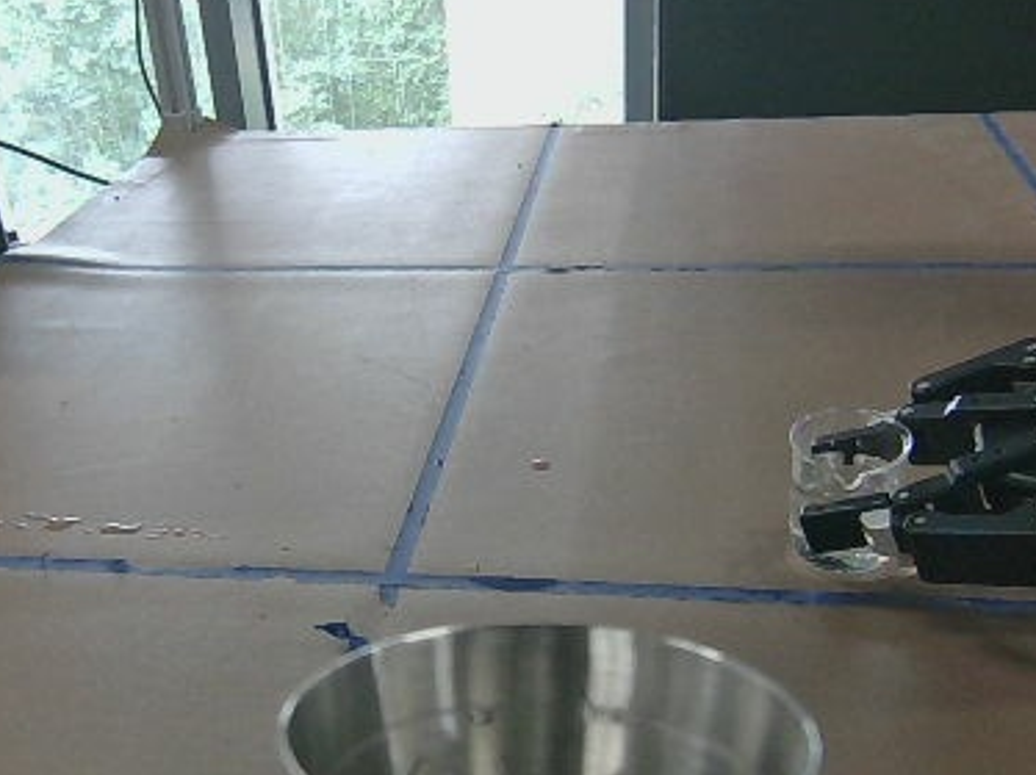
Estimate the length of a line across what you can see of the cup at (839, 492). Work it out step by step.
True size ≈ 4.6 cm
Edges: (790, 492), (893, 492)
Apparent size = 893 - 790 = 103 px
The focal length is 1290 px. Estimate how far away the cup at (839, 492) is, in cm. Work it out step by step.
Distance from the camera = focal length · true size / apparent size = 1290 · 4.6 / 103 = 57.6 cm
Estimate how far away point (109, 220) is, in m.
1.10
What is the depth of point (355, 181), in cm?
115.0
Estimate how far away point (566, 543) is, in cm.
60.9
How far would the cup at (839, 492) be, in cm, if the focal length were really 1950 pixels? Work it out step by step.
Distance from the camera = focal length · true size / apparent size = 1950 · 4.6 / 103 = 87.1 cm
